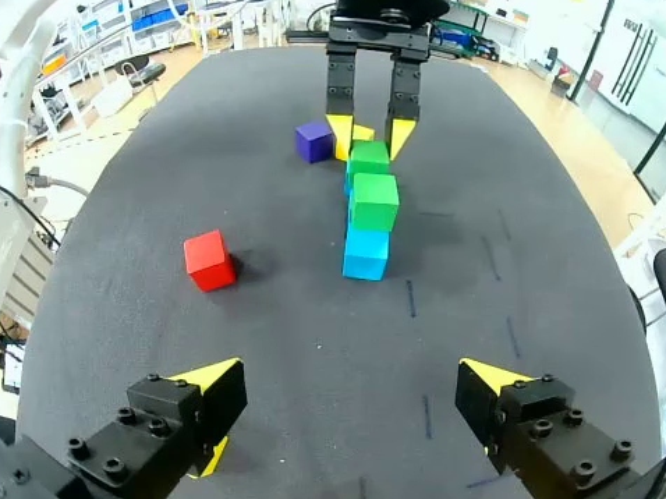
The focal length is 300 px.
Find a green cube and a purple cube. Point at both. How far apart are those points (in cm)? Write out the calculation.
Green cube: at (372, 201), depth: about 19.0 cm
Purple cube: at (314, 137), depth: about 27.4 cm
Difference across the image: about 10.1 cm
Depth difference = 27.4 - 19.0 = 8.4 cm
Straight-line distance = sqrt(difference across the image^2 + depth difference^2) = sqrt(10.1^2 + 8.4^2) = 13.1 cm
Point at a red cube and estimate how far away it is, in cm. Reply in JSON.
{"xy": [208, 262], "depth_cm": 18.5}
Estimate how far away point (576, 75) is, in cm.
288.9
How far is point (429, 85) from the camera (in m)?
0.46
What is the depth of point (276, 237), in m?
0.24
